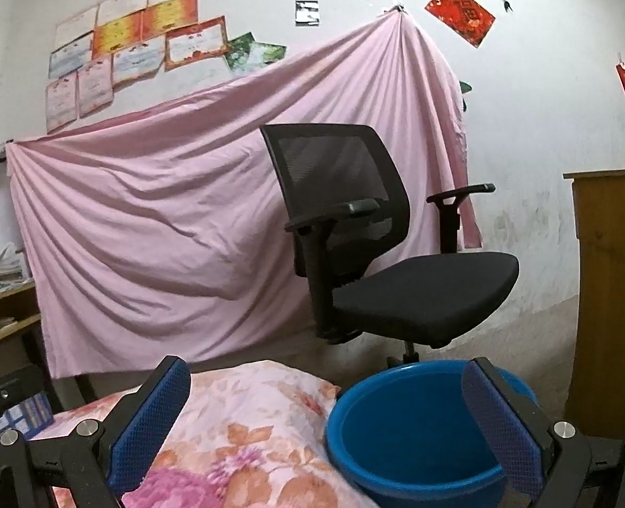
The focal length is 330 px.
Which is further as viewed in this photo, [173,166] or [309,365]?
[309,365]

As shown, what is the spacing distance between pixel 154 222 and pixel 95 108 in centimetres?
63.4

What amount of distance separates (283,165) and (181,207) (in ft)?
1.69

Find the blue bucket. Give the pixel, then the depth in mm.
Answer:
(418,446), 456 mm

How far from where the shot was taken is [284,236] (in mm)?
1173

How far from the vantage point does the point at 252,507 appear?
0.644ft

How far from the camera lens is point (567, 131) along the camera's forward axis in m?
1.31

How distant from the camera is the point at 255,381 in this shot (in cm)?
42.2

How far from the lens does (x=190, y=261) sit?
1.13m

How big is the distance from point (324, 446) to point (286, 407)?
0.07 m

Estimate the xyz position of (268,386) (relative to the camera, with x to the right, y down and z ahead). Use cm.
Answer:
(-6.0, 17.6, 40.6)

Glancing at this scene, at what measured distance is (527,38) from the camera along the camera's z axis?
48.62 inches

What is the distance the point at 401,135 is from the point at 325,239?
777mm

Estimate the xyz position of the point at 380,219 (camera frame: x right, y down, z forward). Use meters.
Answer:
(0.219, -0.113, 1.033)

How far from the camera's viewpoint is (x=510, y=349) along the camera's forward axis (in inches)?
46.29

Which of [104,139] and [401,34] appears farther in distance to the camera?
[401,34]

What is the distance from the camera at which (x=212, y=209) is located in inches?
45.50
